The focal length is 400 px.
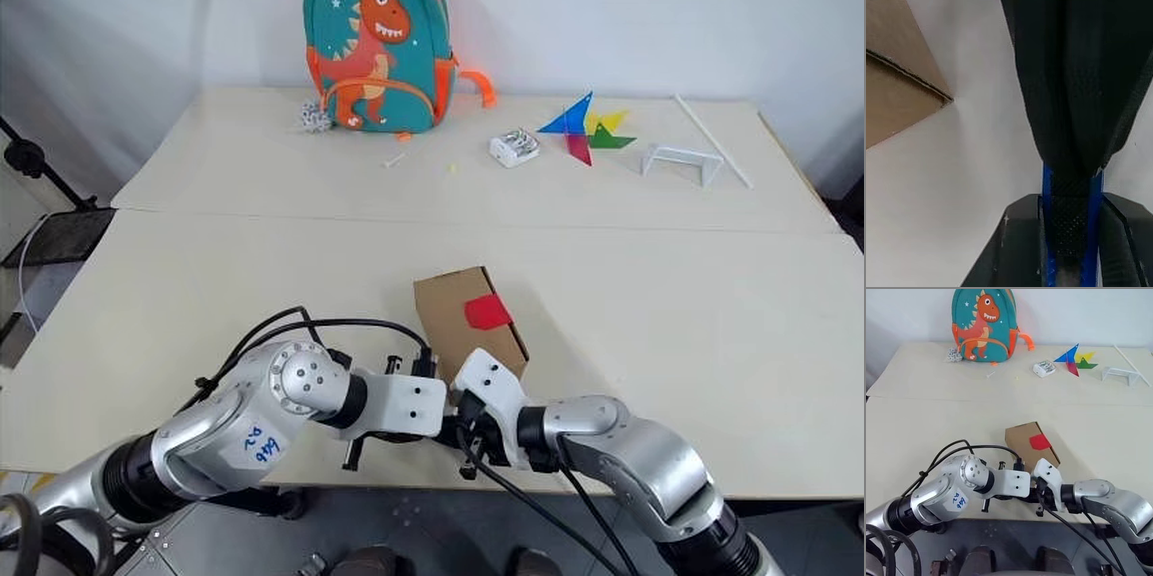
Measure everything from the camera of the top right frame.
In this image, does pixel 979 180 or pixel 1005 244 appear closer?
pixel 1005 244

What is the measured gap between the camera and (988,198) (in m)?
0.118

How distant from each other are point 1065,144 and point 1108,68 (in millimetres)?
19

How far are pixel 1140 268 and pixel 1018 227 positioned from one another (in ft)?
0.079

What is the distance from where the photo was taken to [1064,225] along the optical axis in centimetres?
9.1

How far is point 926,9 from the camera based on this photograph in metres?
0.132

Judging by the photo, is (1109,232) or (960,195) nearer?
(1109,232)

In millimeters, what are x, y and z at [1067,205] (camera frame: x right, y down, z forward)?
(13, 14, 90)

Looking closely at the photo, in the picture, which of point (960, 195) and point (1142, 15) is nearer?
point (1142, 15)

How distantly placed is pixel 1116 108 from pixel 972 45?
0.216 feet

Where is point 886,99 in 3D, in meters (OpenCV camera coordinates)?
(-0.028, -0.010, 0.093)

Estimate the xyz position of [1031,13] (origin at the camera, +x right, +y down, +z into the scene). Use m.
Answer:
(0.004, -0.024, 0.075)

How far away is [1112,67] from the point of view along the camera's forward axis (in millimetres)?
71

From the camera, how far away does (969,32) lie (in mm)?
128

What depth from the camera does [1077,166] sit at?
85 mm

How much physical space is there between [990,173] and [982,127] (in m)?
0.014

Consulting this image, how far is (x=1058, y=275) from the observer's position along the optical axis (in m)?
0.093

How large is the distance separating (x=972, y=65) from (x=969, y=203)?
0.042 m

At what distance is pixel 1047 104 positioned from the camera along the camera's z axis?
7.8 centimetres

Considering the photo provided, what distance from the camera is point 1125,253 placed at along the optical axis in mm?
68

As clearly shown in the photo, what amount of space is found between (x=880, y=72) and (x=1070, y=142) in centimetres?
3.9
